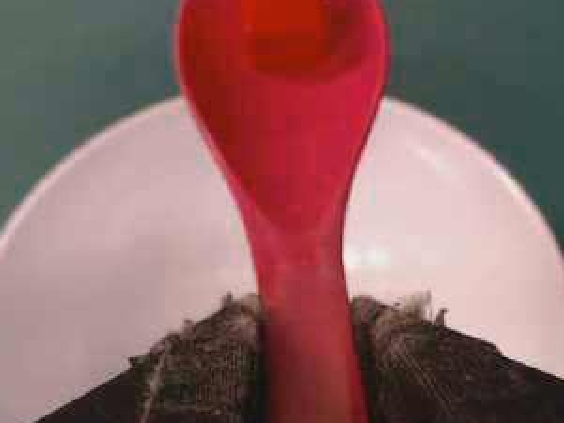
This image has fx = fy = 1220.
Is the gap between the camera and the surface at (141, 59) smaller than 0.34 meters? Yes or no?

no

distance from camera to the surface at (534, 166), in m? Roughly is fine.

approx. 0.40 meters

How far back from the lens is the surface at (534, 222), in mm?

approx. 308 millimeters

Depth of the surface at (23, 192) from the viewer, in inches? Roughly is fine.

approx. 16 inches

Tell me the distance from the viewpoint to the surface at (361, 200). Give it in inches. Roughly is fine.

approx. 14 inches

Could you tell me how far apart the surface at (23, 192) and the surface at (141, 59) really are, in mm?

approx. 65 millimeters

